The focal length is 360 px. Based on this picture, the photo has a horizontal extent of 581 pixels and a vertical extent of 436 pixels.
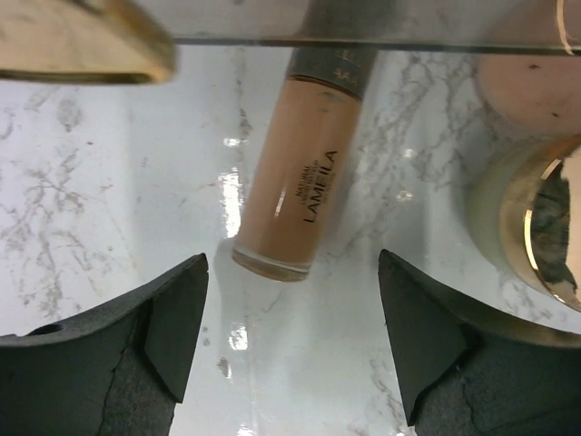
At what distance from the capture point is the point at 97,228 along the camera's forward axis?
0.17 metres

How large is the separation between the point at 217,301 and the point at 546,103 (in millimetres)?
152

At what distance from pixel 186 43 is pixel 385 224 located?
0.12m

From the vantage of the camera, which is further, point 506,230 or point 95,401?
point 506,230

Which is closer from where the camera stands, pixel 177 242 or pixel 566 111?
pixel 566 111

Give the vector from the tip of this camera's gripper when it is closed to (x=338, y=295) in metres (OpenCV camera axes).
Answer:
(0.020, 0.015, 0.008)

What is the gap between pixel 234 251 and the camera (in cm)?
14.1

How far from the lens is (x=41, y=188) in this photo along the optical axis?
0.554 feet

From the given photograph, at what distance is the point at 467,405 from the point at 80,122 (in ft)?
0.60

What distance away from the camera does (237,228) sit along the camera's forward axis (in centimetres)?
15.9

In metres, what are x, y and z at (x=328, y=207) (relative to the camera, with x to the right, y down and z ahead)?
(0.012, -0.004, 0.127)

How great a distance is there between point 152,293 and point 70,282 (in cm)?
10.2

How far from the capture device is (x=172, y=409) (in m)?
0.11

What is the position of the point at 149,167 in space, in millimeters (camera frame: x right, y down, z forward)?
(-66, -23, 161)

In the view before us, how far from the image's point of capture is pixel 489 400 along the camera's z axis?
66 millimetres

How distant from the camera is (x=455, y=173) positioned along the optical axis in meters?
0.14

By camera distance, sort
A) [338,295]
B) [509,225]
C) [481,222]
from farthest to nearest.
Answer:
1. [338,295]
2. [481,222]
3. [509,225]

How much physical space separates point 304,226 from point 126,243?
9.3 cm

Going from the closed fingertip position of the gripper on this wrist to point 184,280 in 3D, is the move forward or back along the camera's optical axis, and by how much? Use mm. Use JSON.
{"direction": "back", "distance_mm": 29}

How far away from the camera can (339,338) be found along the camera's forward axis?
0.16 meters

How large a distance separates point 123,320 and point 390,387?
124 millimetres

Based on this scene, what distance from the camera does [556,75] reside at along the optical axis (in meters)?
0.12

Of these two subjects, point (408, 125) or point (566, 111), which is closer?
point (566, 111)

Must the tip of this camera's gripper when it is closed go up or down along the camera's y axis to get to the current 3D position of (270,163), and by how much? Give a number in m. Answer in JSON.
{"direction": "up", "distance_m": 0.039}

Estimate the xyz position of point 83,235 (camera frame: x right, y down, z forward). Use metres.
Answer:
(-0.102, 0.008, 0.169)

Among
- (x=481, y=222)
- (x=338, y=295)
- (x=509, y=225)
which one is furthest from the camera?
(x=338, y=295)

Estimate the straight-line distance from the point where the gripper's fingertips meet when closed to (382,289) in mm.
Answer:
38
